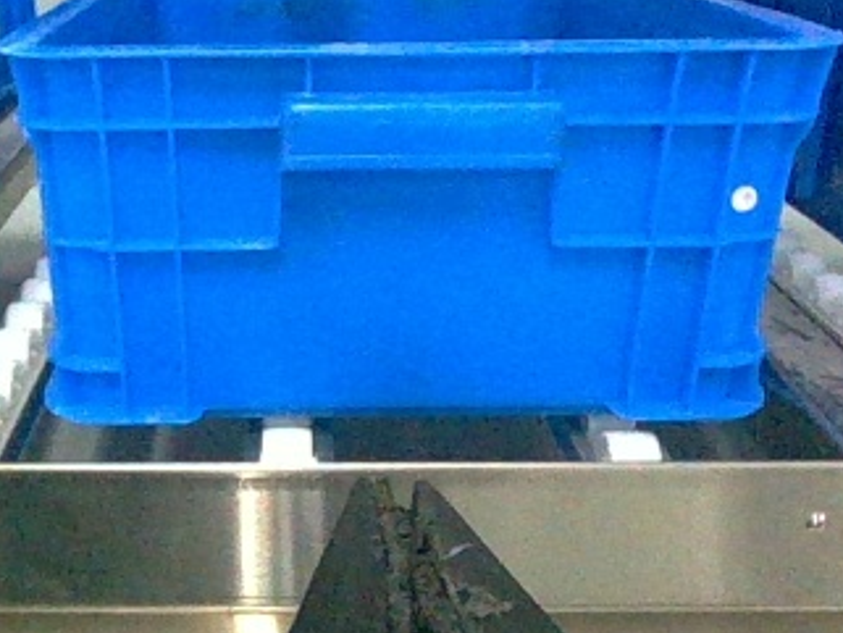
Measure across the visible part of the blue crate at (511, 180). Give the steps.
True size ~ 29.2 cm
Endpoints: (44, 183), (787, 179)
Apparent size = sqrt((787 - 44)**2 + (183 - 179)**2) = 743 px
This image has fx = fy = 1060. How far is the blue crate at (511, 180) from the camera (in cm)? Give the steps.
Distance from the camera = focal length * true size / apparent size = 1060 * 29.2 / 743 = 41.7 cm
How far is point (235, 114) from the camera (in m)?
0.39
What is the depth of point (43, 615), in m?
0.43
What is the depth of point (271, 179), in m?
0.41
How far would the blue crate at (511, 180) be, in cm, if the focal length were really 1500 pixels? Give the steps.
Distance from the camera = focal length * true size / apparent size = 1500 * 29.2 / 743 = 59.0 cm
